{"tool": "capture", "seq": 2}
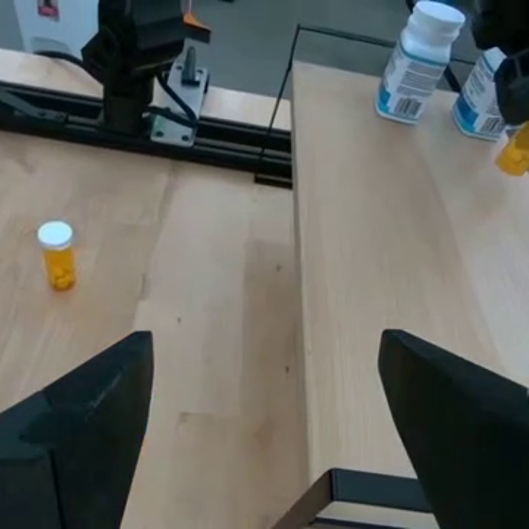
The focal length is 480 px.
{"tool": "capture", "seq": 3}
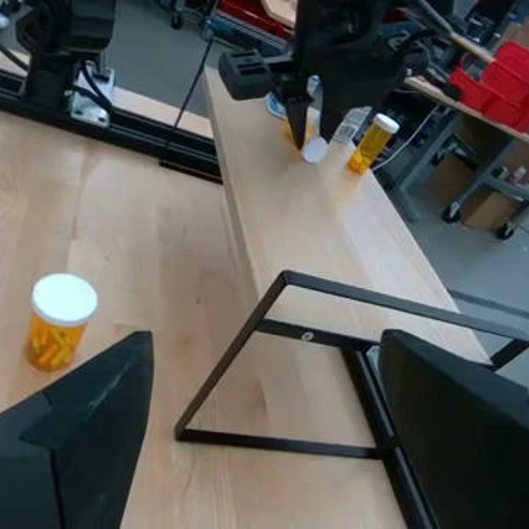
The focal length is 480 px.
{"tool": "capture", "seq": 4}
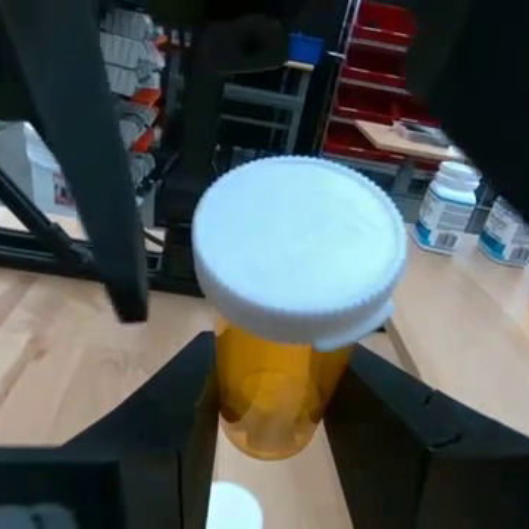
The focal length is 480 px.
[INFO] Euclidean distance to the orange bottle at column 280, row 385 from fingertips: 0.035 meters
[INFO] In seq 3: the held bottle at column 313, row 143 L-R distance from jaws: 0.083 meters to the right
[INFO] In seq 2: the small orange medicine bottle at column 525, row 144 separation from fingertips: 0.336 meters
